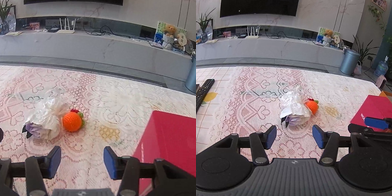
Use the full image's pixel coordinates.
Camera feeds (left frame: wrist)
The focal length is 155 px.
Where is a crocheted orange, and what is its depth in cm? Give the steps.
Pixel: (72, 122)
Edge pixels: (72, 111), (72, 132)
Apparent size = 132 - 111 = 21 px
Physical size ~ 4.3 cm
Distance = focal length * physical size / apparent size = 155 * 4.3 / 21 = 31.7 cm
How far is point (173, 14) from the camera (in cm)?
126.5
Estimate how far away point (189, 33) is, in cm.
133.5
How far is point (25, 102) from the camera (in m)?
0.415
